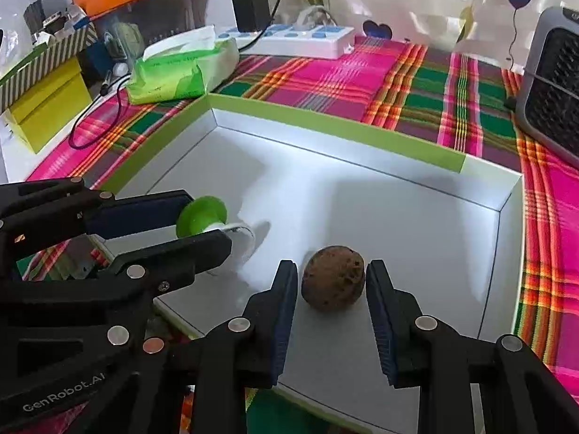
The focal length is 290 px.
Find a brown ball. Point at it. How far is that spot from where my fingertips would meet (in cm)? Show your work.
Where the fingertips would meet: pixel (331, 276), depth ≈ 12.9 cm
Brown ball: pixel (334, 277), depth ≈ 11.8 cm
Ahead = object depth - fingertip depth = 11.8 - 12.9 = -1.1 cm
Right of the fingertips ≈ 0.1 cm
Down from the fingertips ≈ -0.3 cm
Distance = sqrt(ahead^2 + right^2 + down^2) = sqrt((-1.1)^2 + 0.1^2 + (-0.3)^2) = 1.1 cm
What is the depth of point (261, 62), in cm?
34.6
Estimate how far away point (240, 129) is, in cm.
22.6
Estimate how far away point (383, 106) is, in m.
0.253
